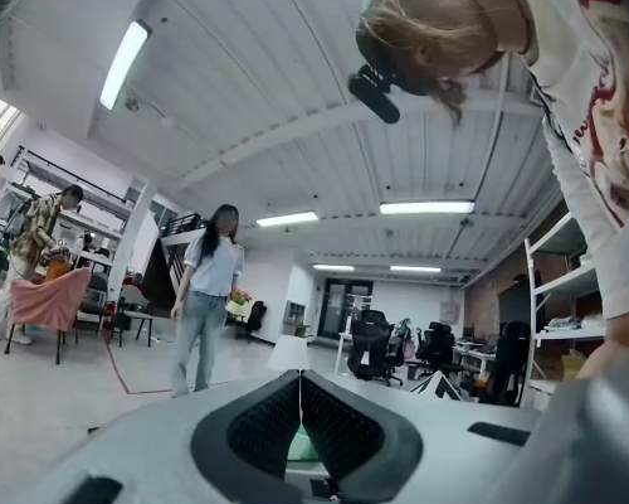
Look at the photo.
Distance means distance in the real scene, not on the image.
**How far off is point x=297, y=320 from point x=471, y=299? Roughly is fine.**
About 5.4 m.

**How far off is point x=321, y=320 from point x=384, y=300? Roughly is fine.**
About 2.2 m.

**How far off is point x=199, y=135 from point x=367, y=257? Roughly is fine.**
About 5.0 m.

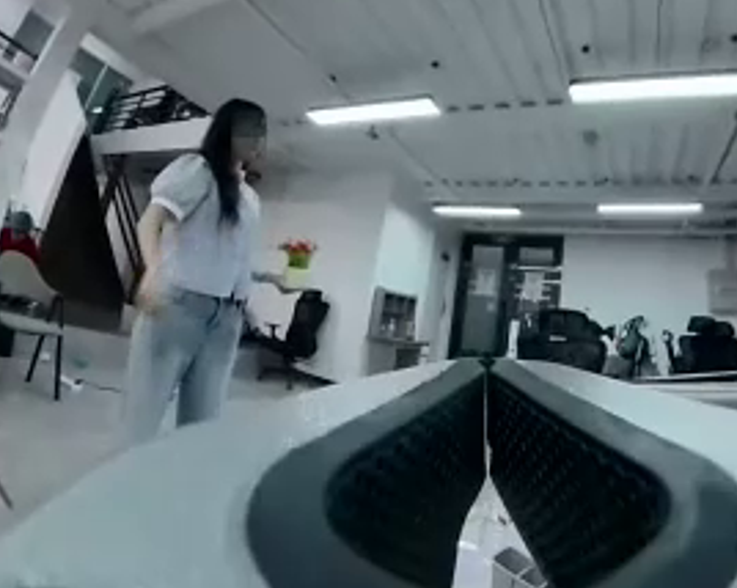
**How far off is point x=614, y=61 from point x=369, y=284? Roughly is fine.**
About 4.0 m.

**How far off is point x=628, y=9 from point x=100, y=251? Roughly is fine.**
About 8.7 m.

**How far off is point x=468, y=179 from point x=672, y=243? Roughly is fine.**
About 3.2 m.

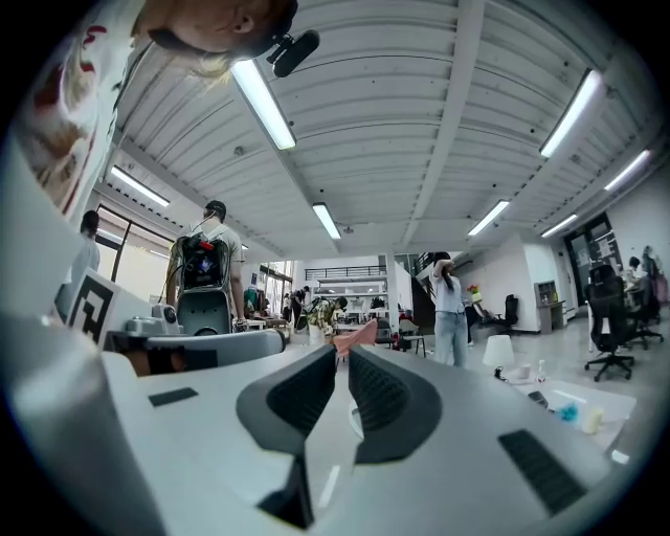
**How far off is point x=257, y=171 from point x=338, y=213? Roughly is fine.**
About 1.8 m.

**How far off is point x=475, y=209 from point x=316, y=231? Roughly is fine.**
About 3.9 m.

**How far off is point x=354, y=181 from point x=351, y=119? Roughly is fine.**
About 1.0 m.

